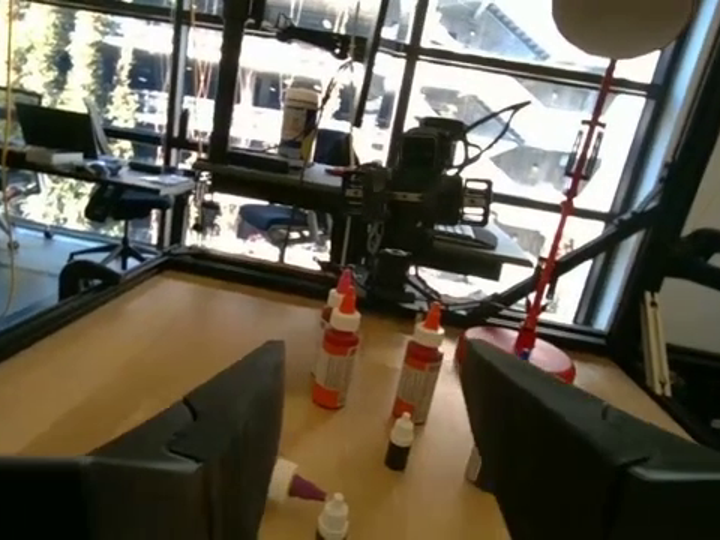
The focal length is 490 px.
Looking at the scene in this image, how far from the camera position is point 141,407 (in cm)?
41.2

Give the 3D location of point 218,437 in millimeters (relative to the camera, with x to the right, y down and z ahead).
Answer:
(-18, 22, 61)

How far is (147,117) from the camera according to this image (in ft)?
10.27

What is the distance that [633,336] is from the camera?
0.77m

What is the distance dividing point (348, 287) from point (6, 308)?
2.74 meters

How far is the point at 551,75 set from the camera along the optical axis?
8.646 ft

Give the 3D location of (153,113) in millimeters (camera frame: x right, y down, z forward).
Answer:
(-1373, -1042, 3122)

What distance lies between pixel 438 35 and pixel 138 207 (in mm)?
1804

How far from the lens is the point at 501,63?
2.64 meters

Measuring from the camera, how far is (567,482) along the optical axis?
0.228 feet

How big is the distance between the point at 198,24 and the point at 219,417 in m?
3.39

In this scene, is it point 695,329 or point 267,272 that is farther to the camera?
point 695,329

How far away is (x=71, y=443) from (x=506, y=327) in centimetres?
60.6

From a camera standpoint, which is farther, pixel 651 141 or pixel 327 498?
pixel 651 141

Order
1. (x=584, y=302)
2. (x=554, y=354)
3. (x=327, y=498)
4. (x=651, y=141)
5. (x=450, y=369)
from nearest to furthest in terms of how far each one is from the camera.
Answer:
(x=327, y=498) < (x=450, y=369) < (x=554, y=354) < (x=584, y=302) < (x=651, y=141)

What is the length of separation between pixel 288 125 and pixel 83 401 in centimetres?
114.9

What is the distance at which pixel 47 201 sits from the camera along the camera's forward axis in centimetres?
332.4

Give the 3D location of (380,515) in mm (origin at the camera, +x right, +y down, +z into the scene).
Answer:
(14, 177, 349)

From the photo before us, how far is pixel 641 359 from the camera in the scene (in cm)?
75.9

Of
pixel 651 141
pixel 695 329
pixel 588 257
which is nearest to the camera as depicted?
pixel 588 257

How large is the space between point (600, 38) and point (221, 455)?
1.836 ft

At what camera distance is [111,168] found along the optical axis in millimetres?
2099

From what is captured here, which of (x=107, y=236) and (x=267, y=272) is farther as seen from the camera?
(x=107, y=236)
